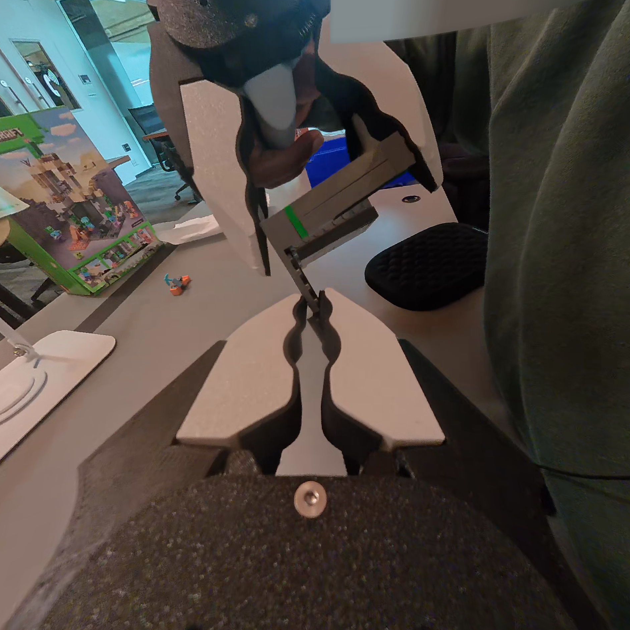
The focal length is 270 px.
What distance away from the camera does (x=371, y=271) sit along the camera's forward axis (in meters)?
0.362

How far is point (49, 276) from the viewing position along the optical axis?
1.661 ft

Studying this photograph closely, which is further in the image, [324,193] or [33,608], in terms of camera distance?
[324,193]

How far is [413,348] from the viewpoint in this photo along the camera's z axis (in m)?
0.092

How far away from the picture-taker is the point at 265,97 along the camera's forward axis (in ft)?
0.460

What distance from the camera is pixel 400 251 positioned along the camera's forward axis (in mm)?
374

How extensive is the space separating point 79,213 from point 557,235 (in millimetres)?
664

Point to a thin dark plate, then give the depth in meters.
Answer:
(303, 286), 0.124 meters

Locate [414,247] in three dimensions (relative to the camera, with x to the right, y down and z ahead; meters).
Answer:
(0.140, -0.096, 0.375)

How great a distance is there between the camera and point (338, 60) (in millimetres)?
120

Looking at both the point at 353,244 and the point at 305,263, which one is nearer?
the point at 305,263

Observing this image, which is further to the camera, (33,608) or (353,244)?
(353,244)

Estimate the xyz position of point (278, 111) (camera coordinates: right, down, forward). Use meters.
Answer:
(-0.020, -0.112, 0.146)

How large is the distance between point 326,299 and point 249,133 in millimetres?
90

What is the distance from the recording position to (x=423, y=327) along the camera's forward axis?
0.293 m

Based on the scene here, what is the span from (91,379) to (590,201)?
0.500m

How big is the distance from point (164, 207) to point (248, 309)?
3.908 meters

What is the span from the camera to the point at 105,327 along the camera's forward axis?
42.4cm
